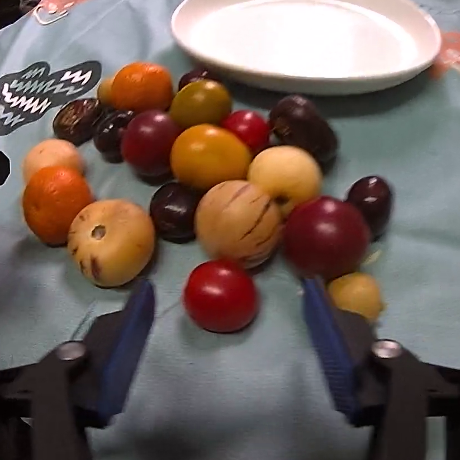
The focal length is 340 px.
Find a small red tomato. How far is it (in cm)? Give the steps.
Location: (221, 294)
Edges: (182, 300), (258, 292)
Size in the image = √((258 - 182)² + (300 - 292)²) = 76 px
Actual size ≈ 3.3 cm
Depth = focal length · actual size / size in the image = 340 · 3.3 / 76 = 14.8 cm
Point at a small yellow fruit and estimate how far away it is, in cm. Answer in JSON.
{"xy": [355, 294], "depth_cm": 13.4}
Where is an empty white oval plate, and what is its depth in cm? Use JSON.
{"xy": [307, 33], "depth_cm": 30.4}
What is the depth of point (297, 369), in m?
0.132
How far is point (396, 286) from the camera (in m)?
0.152
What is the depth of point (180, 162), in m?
0.181
